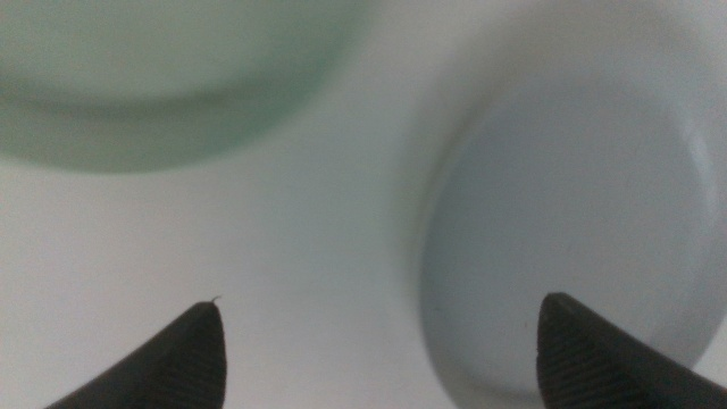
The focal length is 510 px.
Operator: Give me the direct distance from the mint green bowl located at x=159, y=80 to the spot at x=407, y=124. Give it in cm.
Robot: 9.6 cm
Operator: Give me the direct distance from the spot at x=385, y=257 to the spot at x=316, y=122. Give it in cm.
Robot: 6.5 cm
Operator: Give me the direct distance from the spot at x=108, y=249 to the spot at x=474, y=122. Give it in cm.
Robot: 15.1 cm
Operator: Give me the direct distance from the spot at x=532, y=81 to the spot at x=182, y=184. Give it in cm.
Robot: 15.2 cm
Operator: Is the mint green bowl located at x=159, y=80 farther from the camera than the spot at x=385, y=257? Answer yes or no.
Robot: no
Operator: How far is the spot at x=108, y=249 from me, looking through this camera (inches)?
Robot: 7.3 in
